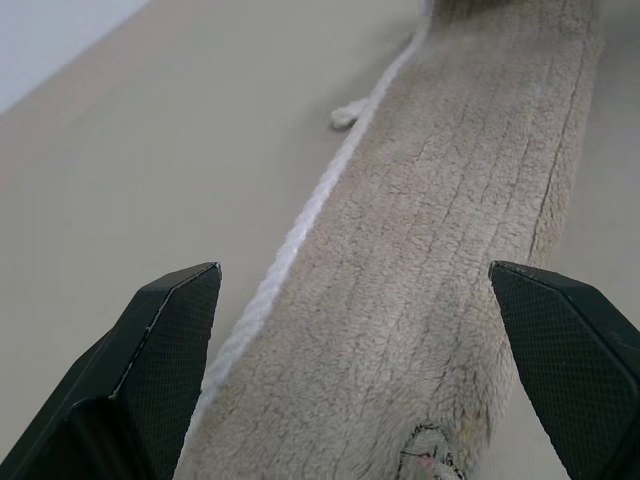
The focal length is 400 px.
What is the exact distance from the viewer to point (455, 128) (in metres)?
0.161

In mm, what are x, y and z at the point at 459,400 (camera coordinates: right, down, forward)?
(37, 42, 104)

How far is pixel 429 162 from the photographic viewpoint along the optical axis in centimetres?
15.4

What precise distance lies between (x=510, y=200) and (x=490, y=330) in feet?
0.163

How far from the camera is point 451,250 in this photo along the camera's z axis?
0.416 ft

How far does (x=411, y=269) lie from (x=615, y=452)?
74mm

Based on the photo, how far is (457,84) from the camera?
17.9 cm

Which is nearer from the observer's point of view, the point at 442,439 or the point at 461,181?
the point at 442,439

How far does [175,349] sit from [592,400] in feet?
0.240

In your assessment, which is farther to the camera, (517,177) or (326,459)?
(517,177)

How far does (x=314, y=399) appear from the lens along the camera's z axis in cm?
11.7

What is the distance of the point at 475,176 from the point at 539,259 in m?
0.036

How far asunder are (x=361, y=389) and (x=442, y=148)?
9.8 cm

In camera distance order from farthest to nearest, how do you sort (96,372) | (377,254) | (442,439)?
(377,254)
(442,439)
(96,372)

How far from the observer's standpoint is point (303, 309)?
0.135 metres

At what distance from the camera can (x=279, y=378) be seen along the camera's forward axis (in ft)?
0.399

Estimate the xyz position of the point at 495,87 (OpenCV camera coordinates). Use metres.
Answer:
(0.076, -0.067, 0.169)

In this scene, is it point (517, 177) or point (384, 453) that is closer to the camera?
point (384, 453)

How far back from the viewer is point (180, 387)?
74 mm

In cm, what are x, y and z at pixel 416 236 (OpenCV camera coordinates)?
(3.3, -0.2, 13.5)

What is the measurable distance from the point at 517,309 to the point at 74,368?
0.294 feet

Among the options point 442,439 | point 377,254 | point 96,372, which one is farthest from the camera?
point 377,254

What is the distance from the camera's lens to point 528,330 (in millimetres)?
86
